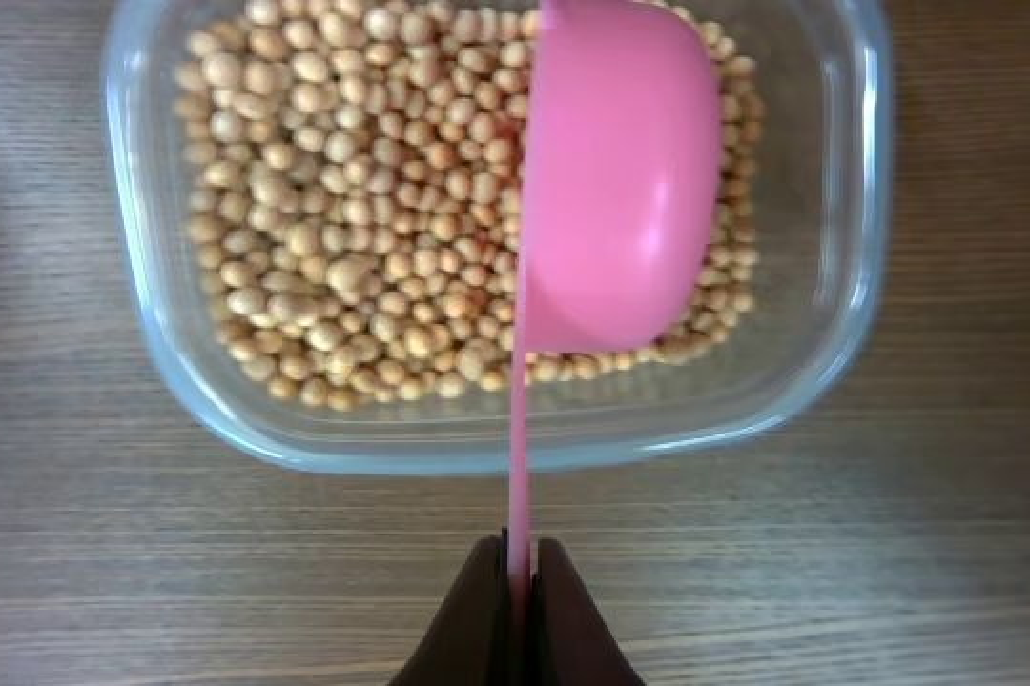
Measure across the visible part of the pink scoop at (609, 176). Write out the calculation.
Physical span ~ 3.3 cm
Edge pixels: (524, 171), (716, 184)
Span in pixels = sqrt((716 - 524)**2 + (184 - 171)**2) = 192 px
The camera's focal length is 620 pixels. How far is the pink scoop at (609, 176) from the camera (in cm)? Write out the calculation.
Distance from the camera = focal length * physical span / span in pixels = 620 * 3.3 / 192 = 10.7 cm
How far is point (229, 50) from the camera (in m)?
0.123
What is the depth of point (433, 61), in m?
0.136
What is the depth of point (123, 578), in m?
0.211
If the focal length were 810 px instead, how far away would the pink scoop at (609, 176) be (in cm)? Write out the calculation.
Distance from the camera = focal length * physical span / span in pixels = 810 * 3.3 / 192 = 13.9 cm
